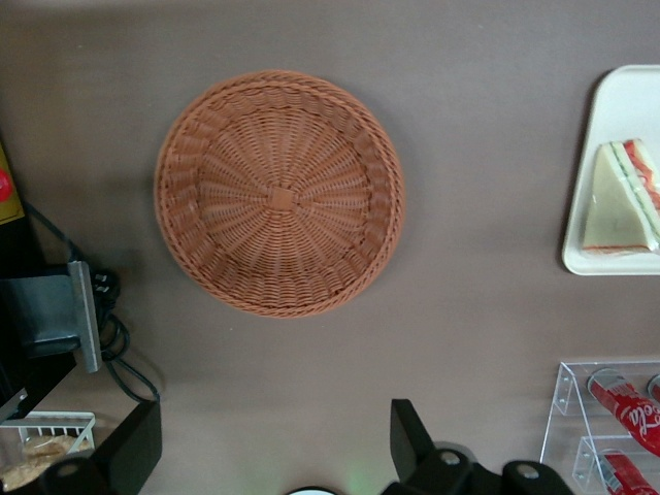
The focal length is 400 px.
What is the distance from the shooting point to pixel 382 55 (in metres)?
0.465

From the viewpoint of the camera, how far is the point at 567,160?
510 mm

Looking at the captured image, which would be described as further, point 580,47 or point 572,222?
point 572,222

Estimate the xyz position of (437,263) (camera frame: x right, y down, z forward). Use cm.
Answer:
(14.6, 1.5, 55.6)

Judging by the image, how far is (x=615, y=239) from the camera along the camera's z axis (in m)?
0.492

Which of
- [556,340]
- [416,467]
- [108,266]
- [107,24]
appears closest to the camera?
[416,467]

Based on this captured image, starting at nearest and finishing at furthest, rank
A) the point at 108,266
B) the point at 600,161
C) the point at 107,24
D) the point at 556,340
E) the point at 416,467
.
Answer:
the point at 416,467 < the point at 107,24 < the point at 600,161 < the point at 108,266 < the point at 556,340

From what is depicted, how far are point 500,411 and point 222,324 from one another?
464 mm

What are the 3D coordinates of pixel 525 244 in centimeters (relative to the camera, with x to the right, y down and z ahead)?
(26.5, -1.1, 54.8)

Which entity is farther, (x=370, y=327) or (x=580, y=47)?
(x=370, y=327)

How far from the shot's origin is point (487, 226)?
21.18 inches

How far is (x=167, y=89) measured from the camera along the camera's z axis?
47.6 centimetres

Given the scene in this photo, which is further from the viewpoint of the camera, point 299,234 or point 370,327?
point 370,327

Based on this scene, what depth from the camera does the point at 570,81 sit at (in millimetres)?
478

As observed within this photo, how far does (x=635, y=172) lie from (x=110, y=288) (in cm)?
68.1

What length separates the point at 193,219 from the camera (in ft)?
1.658

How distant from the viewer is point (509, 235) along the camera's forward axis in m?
0.543

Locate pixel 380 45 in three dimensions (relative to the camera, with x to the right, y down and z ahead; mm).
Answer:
(55, -240, 462)

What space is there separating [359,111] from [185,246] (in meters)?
0.264

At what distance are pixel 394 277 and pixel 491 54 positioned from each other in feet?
0.991

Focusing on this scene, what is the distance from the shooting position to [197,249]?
50.7 cm

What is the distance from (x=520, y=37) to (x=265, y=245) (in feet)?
1.296

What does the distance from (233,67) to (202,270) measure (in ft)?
0.812
